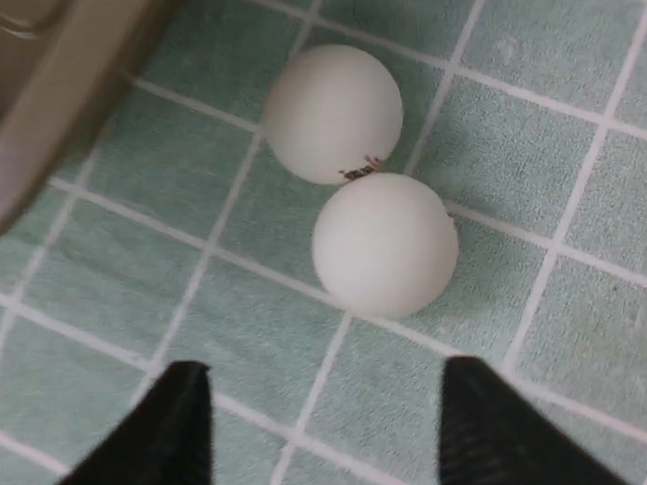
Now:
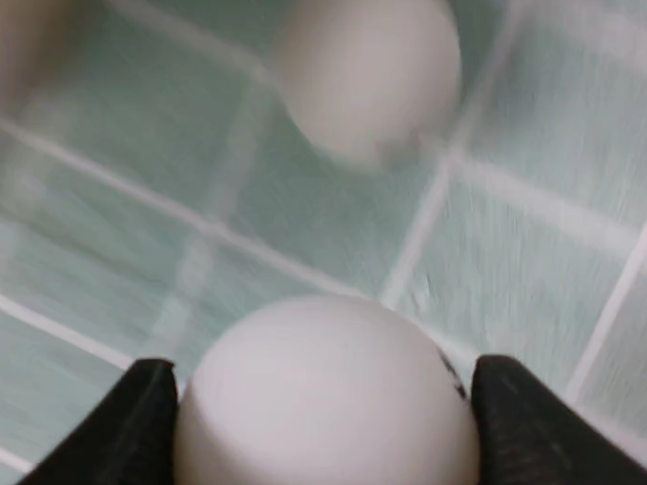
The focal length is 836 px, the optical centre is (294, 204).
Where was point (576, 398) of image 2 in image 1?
[516, 372]
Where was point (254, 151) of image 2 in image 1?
[245, 186]
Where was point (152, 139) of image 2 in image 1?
[163, 181]
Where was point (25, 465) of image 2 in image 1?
[64, 459]
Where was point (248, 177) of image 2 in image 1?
[240, 207]
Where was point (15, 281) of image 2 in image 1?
[54, 303]
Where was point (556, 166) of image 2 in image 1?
[484, 183]
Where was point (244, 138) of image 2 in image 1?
[236, 175]
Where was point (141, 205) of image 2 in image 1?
[156, 234]
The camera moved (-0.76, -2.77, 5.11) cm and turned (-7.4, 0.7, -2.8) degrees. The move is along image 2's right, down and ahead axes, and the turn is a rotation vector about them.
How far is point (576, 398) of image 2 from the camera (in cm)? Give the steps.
Match in image 1: (516, 372)
Lens distortion: small
Without the rotation = (516, 372) rotated by (7.4, -0.7, 2.8) degrees = (496, 272)
Parallax in y = 272 - 398 = -126 px
Pixels from centre = 272 - 204 = 68 px
Depth = (focal length · move down - pixels from centre · move ahead) / parallax = (836 · (-2.77) - 68 · 5.11) / (-126) = (-2315.72 - 347.48) / (-126) = -2663.2 / (-126) = 21.1 cm
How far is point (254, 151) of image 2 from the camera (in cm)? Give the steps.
Match in image 1: (245, 186)
Lens distortion: small
Without the rotation = (245, 186) rotated by (7.4, -0.7, 2.8) degrees = (238, 74)
Parallax in y = 74 - 151 = -77 px
Pixels from centre = 74 - 204 = -130 px
Depth = (focal length · move down - pixels from centre · move ahead) / parallax = (836 · (-2.77) - (-130) · 5.11) / (-77) = (-2315.72 - (-664.3)) / (-77) = -1651.42 / (-77) = 21.4 cm
